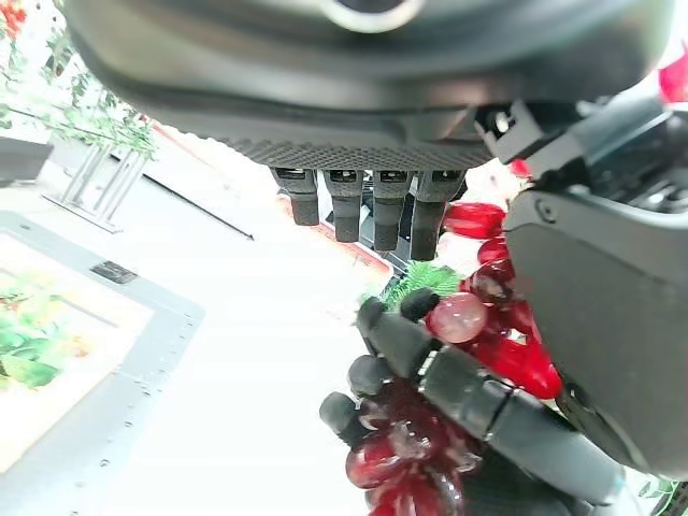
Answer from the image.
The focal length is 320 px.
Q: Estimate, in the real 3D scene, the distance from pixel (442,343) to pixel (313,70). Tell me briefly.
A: The 3D distance between pixel (442,343) and pixel (313,70) comes to 12.3cm.
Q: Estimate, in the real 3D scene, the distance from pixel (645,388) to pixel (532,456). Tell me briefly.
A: The 3D distance between pixel (645,388) and pixel (532,456) comes to 5.8cm.
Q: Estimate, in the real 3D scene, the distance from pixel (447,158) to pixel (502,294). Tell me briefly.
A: The 3D distance between pixel (447,158) and pixel (502,294) comes to 9.2cm.
